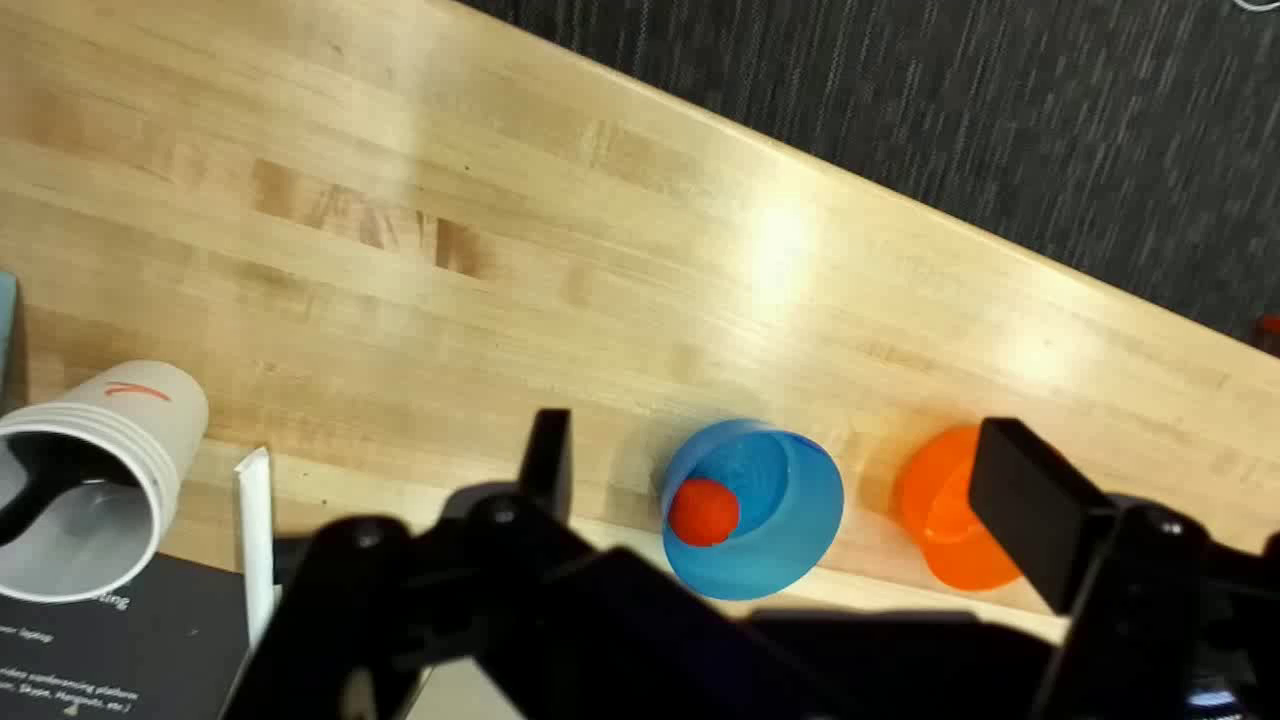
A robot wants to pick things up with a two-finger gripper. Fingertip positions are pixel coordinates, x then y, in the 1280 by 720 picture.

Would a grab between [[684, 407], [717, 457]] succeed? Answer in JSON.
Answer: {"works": true}

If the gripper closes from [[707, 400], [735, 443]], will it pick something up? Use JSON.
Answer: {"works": true}

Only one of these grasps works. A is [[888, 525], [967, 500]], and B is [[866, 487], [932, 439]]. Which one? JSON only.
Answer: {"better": "A", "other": "slips"}

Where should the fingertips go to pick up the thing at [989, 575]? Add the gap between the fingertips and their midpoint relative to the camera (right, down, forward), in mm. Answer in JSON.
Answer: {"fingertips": [[889, 526], [961, 496]], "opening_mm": 61, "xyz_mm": [209, 111, 539]}

